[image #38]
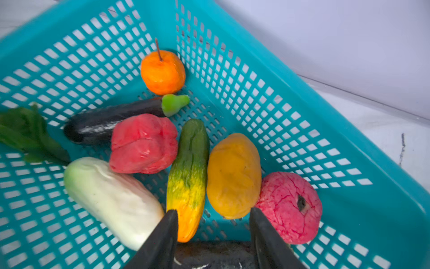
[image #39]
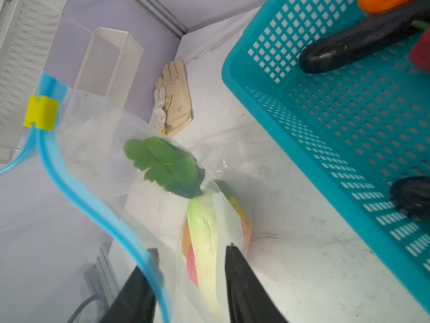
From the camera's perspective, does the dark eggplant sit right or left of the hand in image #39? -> right
